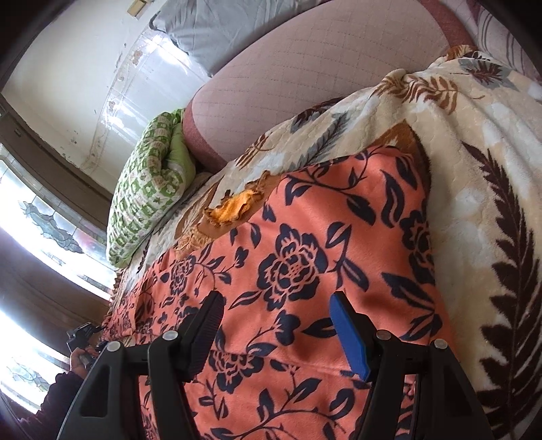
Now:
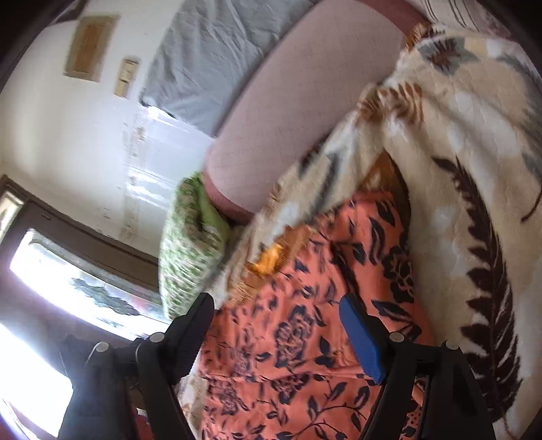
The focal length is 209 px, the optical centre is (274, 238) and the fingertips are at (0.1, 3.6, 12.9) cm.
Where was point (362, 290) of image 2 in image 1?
[365, 255]
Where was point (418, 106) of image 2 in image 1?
[452, 97]
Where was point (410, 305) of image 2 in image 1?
[433, 289]
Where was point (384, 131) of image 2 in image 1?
[408, 107]
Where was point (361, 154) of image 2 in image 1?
[378, 118]
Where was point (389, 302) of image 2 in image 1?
[408, 279]
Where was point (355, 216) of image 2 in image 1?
[363, 168]
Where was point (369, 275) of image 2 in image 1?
[380, 237]
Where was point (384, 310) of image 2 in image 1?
[400, 289]
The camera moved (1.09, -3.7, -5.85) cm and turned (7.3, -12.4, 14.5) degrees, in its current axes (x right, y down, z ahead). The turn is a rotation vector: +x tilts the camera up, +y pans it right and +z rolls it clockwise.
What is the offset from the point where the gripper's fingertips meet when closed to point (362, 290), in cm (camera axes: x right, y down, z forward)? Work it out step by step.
Match in image 1: (365, 255)
Lens distortion: small
With the camera's turn undone = (365, 255) rotated by (-7.3, 12.4, -14.5) degrees = (432, 253)
Shift in x = 432 - 362 = 70 px
Pixels from centre = 432 - 274 = 158 px
Depth = (focal length × move right - pixels from centre × move ahead) / shift = (209 × 1.09 - 158 × (-5.85)) / 70 = (227.81 - (-924.3)) / 70 = 1152.11 / 70 = 16.5 cm
Right of the camera ≈ 7.5 cm
Down from the camera ≈ 4.5 cm
Offset = (right, down, depth) - fingertips = (7.5, 4.5, 16.5) - (0.1, 3.6, 12.9) = (7.4, 0.9, 3.6) cm
If I closed now, would that point be between the fingertips? no
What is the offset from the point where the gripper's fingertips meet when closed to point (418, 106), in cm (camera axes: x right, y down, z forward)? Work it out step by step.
Match in image 1: (452, 97)
Lens distortion: too large to triangulate
Depth by eye ≈ 16.6 cm
Right of the camera ≈ 17.3 cm
Down from the camera ≈ -15.8 cm
Offset = (right, down, depth) - fingertips = (17.3, -15.8, 16.6) - (0.1, 3.6, 12.9) = (17.2, -19.4, 3.7) cm
If I closed now, would that point be between the fingertips? no
